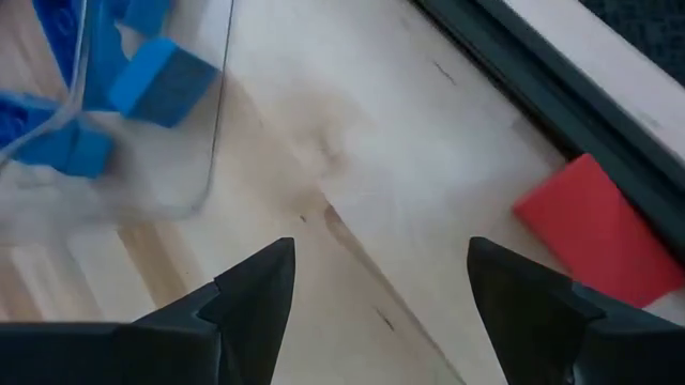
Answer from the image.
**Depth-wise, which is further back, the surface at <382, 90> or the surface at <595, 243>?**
surface at <382, 90>

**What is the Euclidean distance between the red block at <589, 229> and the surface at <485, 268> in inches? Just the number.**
2.5

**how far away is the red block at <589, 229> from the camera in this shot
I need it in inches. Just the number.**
5.0

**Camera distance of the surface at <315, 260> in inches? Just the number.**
7.1

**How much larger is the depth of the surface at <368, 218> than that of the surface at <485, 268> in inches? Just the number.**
3.2

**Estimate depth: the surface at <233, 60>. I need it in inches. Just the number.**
8.0

